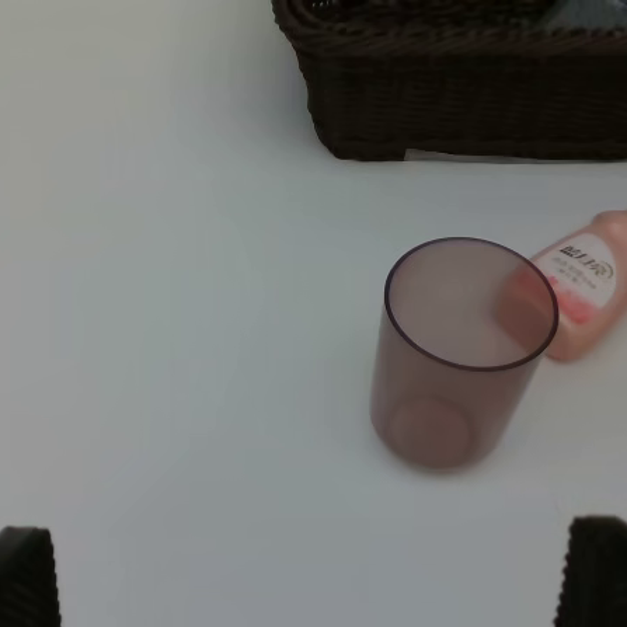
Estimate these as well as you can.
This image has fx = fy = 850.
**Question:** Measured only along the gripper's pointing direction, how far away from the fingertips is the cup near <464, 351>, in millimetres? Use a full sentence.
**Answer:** Along the gripper's pointing direction, the cup near <464, 351> lies ahead of the fingertips by 248 millimetres.

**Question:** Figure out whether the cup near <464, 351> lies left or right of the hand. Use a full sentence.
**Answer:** Relative to the end effector, the cup near <464, 351> falls on the right.

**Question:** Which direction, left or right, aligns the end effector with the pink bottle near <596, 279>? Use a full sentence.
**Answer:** To center on the pink bottle near <596, 279>, the arm must translate right.

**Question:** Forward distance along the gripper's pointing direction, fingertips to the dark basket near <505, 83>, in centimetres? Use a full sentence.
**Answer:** Depth-wise, along the approach, the dark basket near <505, 83> lies in front of the fingers by 38.4 centimetres.

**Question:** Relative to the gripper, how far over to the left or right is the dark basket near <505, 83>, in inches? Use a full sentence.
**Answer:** Lining my fingers up with the dark basket near <505, 83> takes a sideways move of 4.7 inches right.

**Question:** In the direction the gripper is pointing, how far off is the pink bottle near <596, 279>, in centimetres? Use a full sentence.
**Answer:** Along where the gripper points, the separation between its tips and the pink bottle near <596, 279> is 29.7 centimetres.

